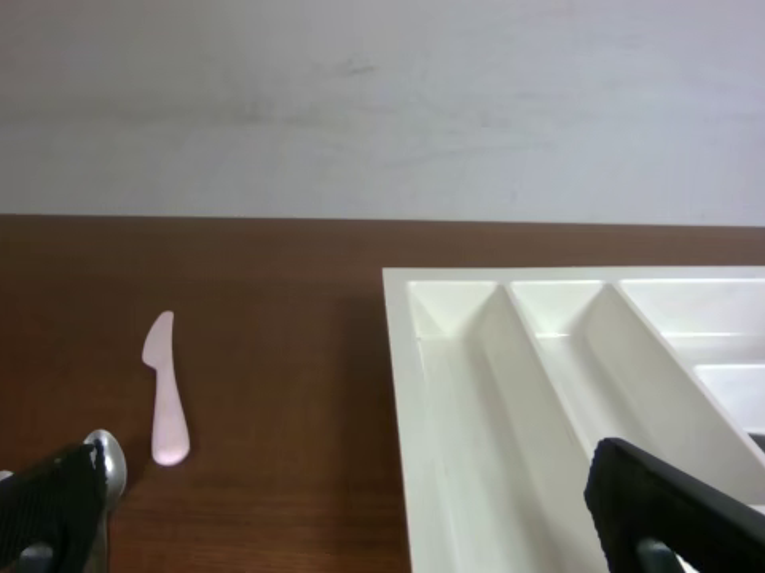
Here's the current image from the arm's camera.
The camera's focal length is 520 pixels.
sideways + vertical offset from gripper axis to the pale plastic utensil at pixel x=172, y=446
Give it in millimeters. 104 millimeters left; 147 millimeters down
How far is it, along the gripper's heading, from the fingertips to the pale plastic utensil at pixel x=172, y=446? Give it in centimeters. 16.2 centimeters
